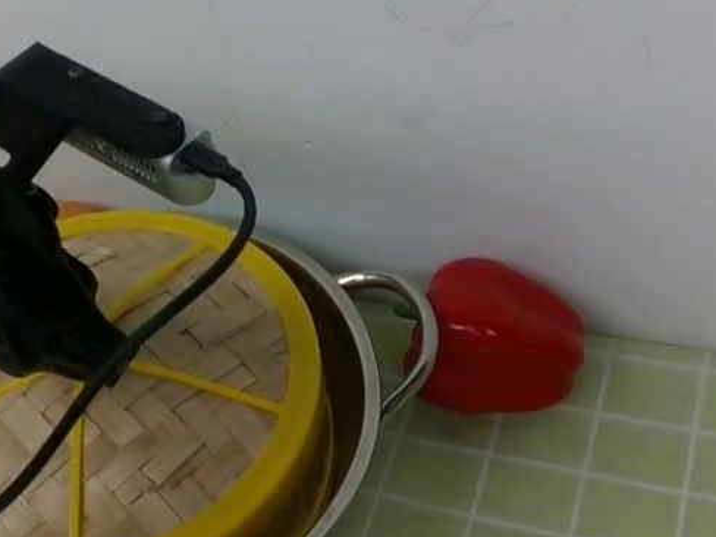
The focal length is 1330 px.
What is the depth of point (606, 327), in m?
0.73
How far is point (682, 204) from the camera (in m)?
0.65
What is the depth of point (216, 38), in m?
0.67
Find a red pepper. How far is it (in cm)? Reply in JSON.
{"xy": [509, 357], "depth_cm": 66.6}
